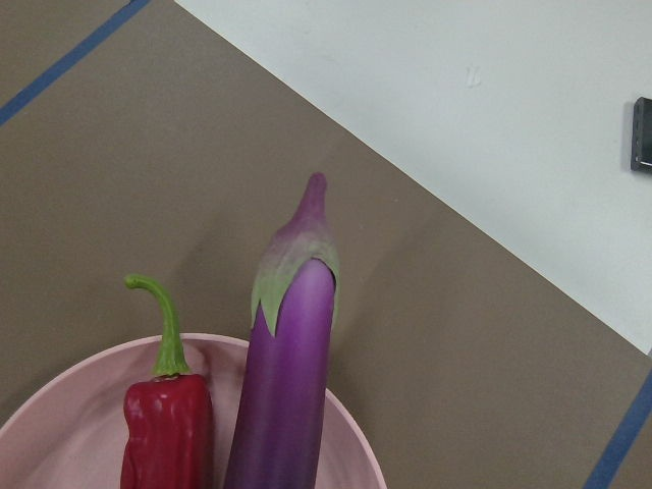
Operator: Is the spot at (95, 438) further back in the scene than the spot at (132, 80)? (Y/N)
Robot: N
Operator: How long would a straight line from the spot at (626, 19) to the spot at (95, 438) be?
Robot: 55.2 centimeters
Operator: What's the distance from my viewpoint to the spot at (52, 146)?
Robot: 29.0 centimeters
